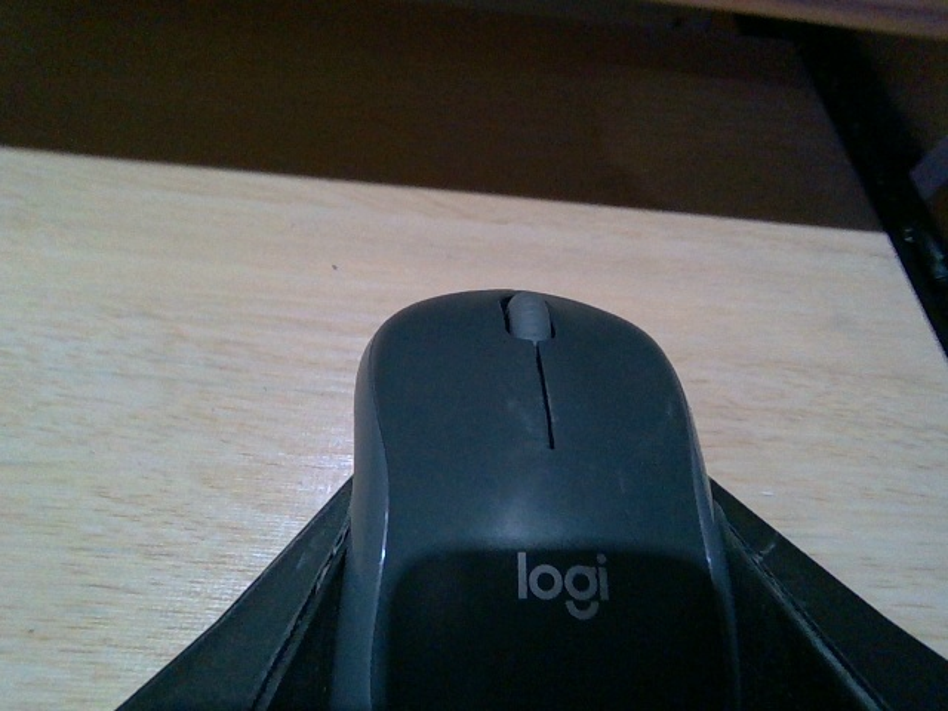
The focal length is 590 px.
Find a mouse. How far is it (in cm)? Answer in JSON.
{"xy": [538, 566], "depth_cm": 7.2}
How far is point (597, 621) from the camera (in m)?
0.070
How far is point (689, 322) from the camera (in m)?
0.152
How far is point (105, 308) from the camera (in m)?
0.137
